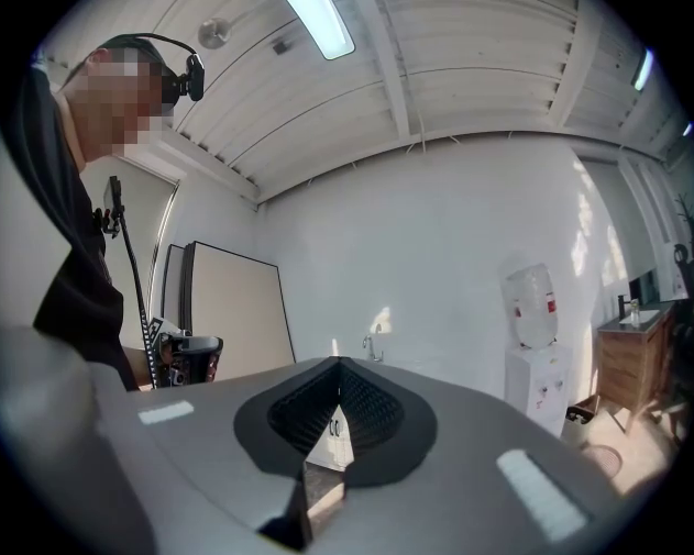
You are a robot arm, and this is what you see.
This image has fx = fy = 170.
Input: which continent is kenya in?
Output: kenya is in africa.
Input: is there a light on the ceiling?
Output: yes, there's a bright light panel up on the ceiling.
Input: Estimate the camera's range to the faucet near (373, 348). Round it. Write numbers in words.
Output: one hundred twenty-eight centimetres
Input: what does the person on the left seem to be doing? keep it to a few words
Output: holding or operating some handheld equipment
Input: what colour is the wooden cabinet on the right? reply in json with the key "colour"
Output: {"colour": "brown"}
